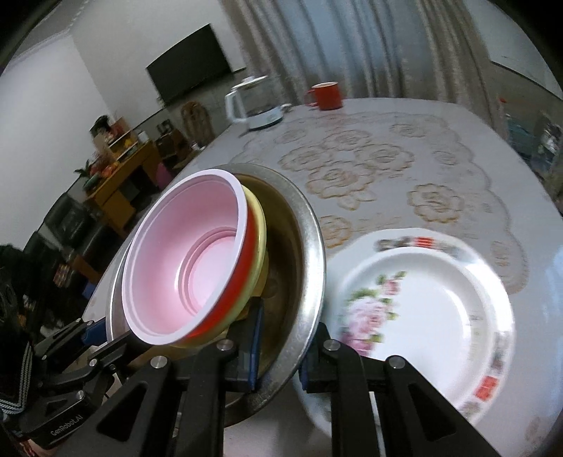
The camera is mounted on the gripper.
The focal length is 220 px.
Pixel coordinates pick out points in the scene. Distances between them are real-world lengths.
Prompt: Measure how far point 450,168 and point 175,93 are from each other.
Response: Close to 101.4 inches.

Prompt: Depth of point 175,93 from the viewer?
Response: About 69.3 inches.

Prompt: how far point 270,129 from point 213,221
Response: About 21.8 inches.

